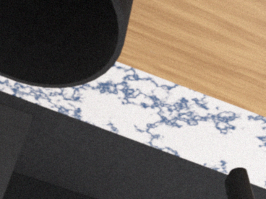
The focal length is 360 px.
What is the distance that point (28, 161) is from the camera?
182.5 centimetres

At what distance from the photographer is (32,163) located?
1831 mm

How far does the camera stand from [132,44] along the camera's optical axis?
0.898 ft

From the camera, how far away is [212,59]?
0.905 ft

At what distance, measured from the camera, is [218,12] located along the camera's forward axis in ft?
0.794

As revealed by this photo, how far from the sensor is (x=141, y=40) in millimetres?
269

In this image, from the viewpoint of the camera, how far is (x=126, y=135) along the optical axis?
1.239 ft

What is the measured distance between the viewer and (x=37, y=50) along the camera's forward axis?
0.205 meters

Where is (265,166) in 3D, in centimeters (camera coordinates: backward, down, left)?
(-38.9, 7.2, -14.1)

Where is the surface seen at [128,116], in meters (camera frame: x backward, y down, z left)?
(-0.350, 0.017, 0.005)

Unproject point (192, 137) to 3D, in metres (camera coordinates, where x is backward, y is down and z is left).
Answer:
(-0.363, 0.038, -0.059)

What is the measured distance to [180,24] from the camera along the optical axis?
25.4 cm
